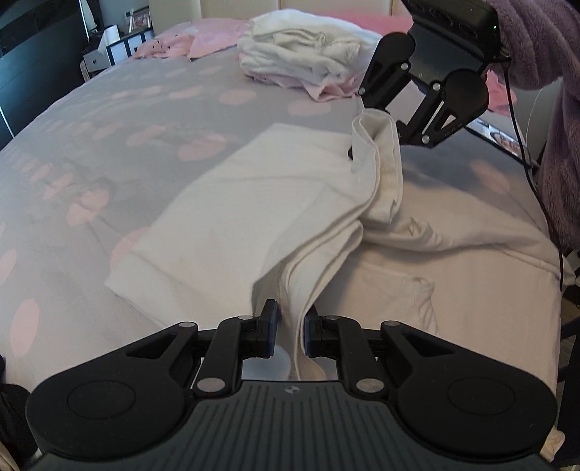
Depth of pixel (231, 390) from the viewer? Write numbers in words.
six centimetres

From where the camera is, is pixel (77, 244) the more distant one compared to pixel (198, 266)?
yep

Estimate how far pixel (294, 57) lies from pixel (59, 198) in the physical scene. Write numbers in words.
forty-five centimetres

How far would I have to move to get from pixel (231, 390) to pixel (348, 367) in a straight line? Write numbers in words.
three centimetres

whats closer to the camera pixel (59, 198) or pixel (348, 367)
pixel (348, 367)

